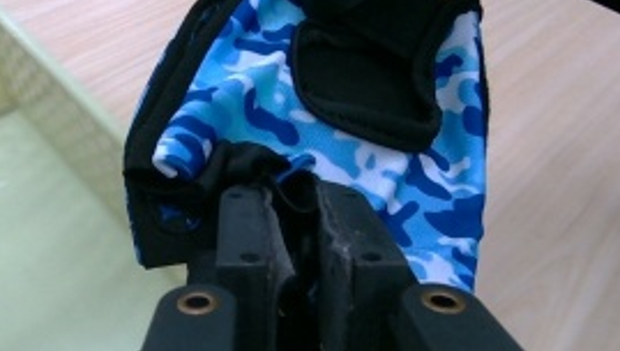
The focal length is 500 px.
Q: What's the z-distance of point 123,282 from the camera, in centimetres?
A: Around 26.4 centimetres.
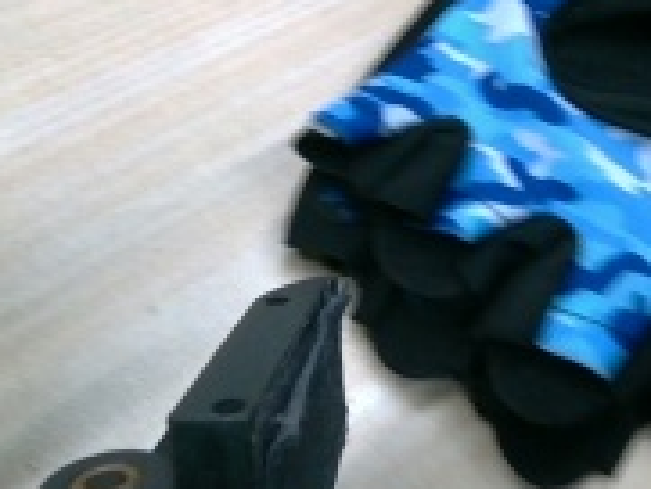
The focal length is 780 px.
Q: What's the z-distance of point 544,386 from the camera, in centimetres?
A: Around 11.7 centimetres.
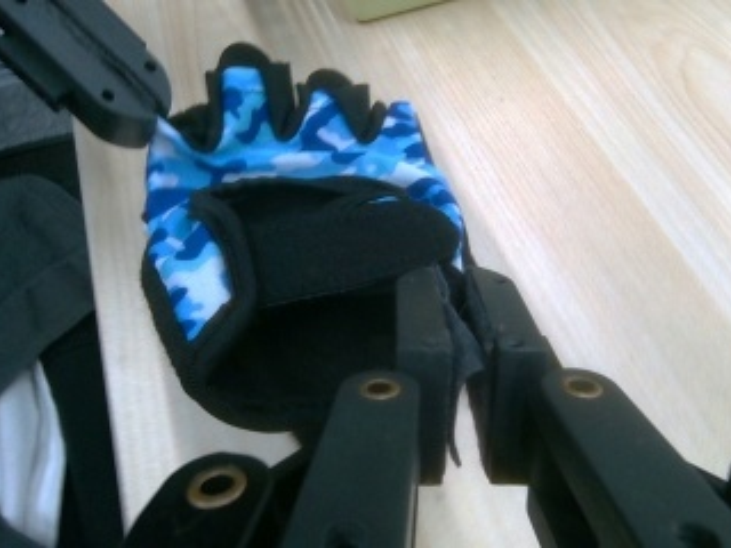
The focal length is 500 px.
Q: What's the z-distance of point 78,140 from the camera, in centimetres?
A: Around 20.4 centimetres.
